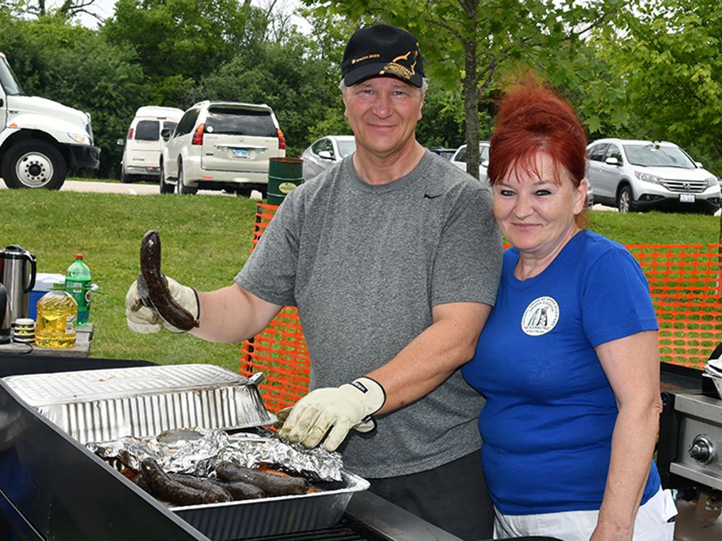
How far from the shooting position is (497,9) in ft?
23.9

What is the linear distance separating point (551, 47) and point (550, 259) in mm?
5267

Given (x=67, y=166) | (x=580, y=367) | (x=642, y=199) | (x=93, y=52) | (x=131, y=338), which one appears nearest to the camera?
(x=580, y=367)

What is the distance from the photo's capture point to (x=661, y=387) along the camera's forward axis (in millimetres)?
3594

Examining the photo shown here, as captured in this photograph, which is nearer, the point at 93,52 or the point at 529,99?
the point at 529,99

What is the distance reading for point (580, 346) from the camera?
2369 mm

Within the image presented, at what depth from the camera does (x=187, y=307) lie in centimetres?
288

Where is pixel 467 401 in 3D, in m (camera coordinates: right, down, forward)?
(0.31, 0.38, 2.78)

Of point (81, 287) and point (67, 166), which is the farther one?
point (67, 166)

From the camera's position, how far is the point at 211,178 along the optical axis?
1650cm

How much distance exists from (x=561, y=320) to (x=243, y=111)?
50.5ft

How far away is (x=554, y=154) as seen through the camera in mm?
2413

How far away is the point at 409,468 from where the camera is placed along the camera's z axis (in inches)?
108

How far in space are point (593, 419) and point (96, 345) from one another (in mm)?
6228

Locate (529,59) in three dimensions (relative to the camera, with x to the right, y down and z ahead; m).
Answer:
(1.30, -1.63, 7.40)

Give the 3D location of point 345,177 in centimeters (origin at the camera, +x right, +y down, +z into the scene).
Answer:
(-5, -29, 294)

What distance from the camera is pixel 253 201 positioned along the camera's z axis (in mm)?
15314

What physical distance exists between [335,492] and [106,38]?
36772mm

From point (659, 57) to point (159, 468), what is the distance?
10.7m

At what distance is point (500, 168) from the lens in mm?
2480

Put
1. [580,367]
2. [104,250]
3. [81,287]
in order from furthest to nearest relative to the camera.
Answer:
[104,250], [81,287], [580,367]

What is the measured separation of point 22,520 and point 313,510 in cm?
77

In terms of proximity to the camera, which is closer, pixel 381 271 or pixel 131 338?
pixel 381 271
